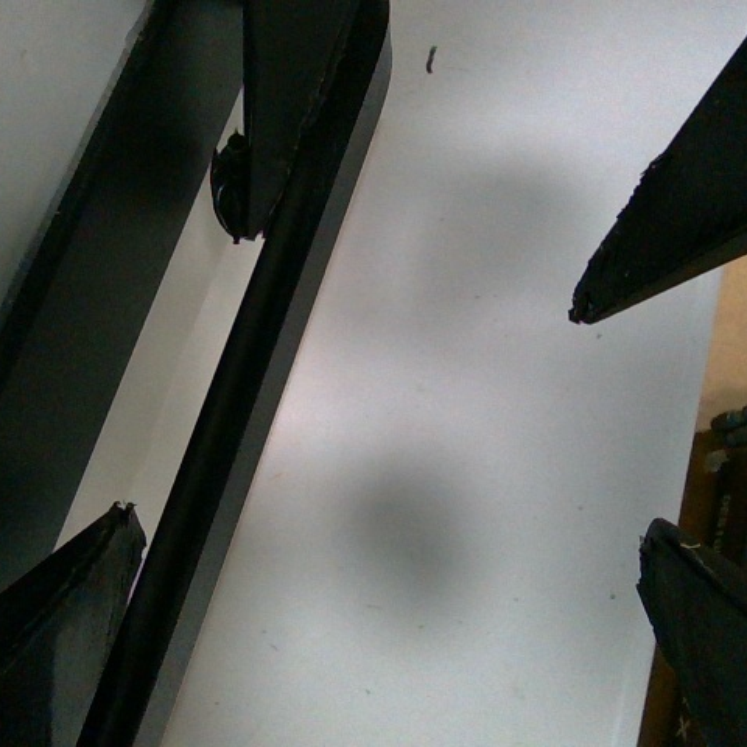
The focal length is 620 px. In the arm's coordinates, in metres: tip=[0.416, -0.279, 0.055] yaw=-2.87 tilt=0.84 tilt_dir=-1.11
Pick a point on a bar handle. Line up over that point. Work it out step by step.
Bar handle: at (223, 422)
Going straight down, the gripper lands at: (415, 547)
Offset right in the picture ≈ -0.026 m
Offset up in the picture ≈ 0.015 m
Picture right, in the arm's axes = (cos(yaw), sin(yaw)) = (cos(-2.87), sin(-2.87)) = (-0.963, -0.268)
Picture up, in the arm's axes = (-sin(yaw), cos(yaw)) = (0.268, -0.963)
Move = offset right * picture right + offset up * picture up = -0.026 * (-0.963, -0.268) + 0.015 * (0.268, -0.963) = (0.029, -0.007) m
Goal = tip + move = (0.416, -0.279) + (0.029, -0.007) = (0.445, -0.286) m
Length of the move = sqrt(0.029^2 + (-0.007)^2) = 0.030 m
Already lined up (within 0.02 m)? 0.030 >= 0.02, so no
